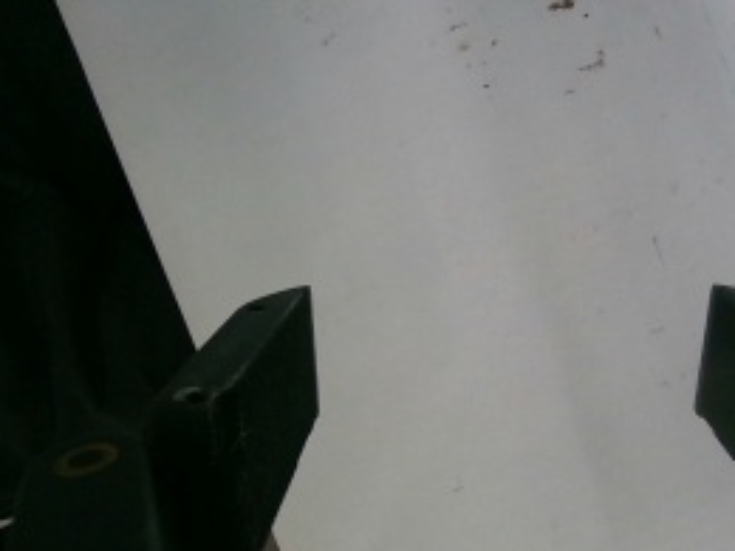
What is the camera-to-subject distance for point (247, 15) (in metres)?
0.322

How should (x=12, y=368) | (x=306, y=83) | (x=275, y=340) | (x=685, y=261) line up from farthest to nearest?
(x=12, y=368), (x=306, y=83), (x=685, y=261), (x=275, y=340)

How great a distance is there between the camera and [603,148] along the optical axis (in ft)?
0.964

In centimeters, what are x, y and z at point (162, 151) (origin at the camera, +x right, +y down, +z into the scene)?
(-10.3, -6.3, 33.2)

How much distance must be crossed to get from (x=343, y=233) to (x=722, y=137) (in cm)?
19.5

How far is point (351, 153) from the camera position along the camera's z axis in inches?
12.40

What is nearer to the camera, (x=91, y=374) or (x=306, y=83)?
(x=306, y=83)

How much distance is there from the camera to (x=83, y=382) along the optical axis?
1.481 ft

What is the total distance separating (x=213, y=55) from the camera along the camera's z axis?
1.070 ft

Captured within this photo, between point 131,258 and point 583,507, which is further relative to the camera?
point 131,258

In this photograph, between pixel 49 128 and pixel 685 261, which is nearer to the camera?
pixel 685 261

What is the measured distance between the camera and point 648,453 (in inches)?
11.63

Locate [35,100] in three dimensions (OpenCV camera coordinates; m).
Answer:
(-0.234, -0.125, 0.477)

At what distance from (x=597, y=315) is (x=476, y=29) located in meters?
0.155

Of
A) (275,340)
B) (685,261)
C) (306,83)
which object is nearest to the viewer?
(275,340)

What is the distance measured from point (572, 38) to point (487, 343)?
0.516ft

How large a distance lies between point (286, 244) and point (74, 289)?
0.218 m

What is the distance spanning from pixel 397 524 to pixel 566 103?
0.232 metres

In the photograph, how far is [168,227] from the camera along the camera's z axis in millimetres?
333

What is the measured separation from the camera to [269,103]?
0.322 metres

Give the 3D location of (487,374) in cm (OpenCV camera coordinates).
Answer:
(6.2, 5.1, 30.7)

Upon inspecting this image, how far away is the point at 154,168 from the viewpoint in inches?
13.13

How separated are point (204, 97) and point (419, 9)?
4.61 inches
